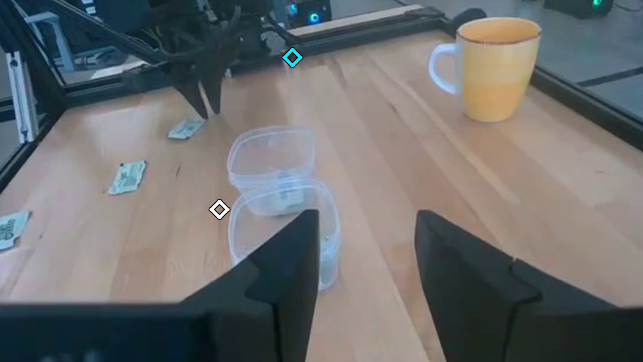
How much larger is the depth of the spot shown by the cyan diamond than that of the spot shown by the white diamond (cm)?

32.4

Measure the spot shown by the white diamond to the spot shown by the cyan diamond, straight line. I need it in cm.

42.7

